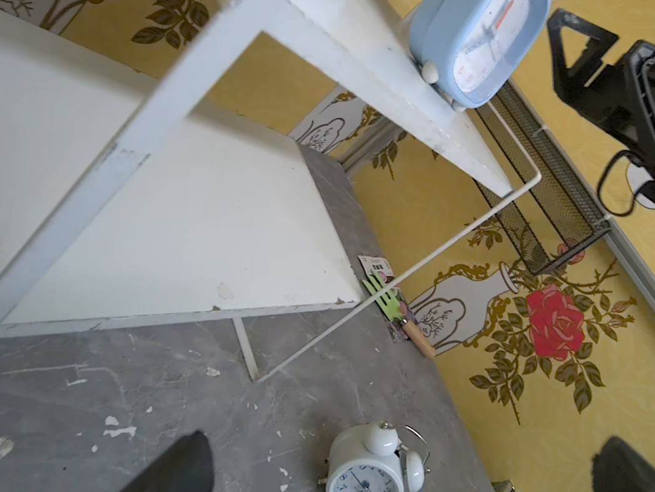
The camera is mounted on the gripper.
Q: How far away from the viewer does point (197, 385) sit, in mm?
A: 435 millimetres.
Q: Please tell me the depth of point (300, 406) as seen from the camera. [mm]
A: 512 millimetres from the camera.
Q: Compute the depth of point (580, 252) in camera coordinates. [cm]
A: The depth is 73.1 centimetres.
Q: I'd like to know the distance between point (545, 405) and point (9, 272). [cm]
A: My estimate is 83.3 centimetres.
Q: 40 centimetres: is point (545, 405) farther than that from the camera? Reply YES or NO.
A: YES
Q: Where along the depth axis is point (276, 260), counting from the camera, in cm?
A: About 34.4 centimetres.
